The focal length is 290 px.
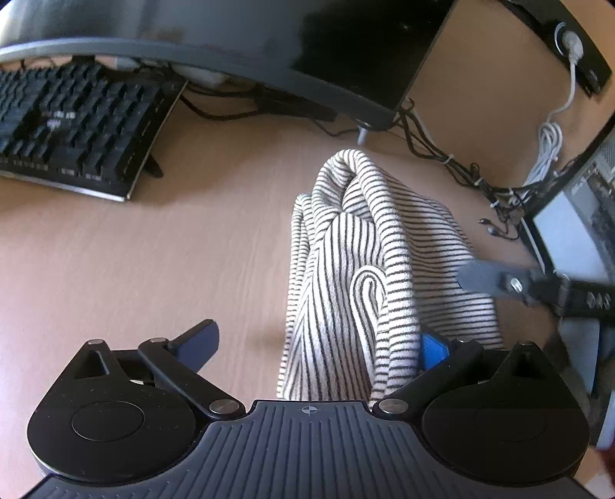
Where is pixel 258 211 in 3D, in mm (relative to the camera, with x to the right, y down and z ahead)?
(-40, -35, 229)

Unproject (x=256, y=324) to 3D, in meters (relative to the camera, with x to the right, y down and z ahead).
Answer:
(-0.033, 0.044, 0.176)

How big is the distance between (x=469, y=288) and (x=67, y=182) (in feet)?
0.98

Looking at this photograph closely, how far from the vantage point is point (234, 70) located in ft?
0.58

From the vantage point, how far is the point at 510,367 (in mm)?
68

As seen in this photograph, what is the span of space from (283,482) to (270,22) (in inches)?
9.18

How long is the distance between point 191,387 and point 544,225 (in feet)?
1.72

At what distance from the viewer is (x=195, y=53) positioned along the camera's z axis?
16.5 centimetres

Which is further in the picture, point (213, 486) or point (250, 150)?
point (250, 150)

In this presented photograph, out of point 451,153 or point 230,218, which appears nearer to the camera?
point 230,218

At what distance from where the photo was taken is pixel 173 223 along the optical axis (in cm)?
19.4

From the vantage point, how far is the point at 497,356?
8.0cm

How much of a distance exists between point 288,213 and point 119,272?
0.14 meters

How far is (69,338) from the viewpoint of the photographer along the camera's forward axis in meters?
0.12

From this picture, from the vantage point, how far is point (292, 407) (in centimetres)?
6.2

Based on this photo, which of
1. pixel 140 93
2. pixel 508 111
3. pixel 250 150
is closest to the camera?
pixel 140 93

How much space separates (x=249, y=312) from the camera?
0.587ft

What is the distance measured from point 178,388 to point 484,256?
0.36 meters

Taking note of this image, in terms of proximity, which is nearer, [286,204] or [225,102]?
[286,204]

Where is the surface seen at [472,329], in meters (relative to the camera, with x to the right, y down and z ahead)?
(0.101, 0.046, 0.153)

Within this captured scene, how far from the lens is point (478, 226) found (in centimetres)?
35.6

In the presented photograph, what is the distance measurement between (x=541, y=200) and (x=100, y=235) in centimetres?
59.4

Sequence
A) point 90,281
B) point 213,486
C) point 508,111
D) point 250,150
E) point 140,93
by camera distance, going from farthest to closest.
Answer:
point 508,111, point 250,150, point 140,93, point 90,281, point 213,486
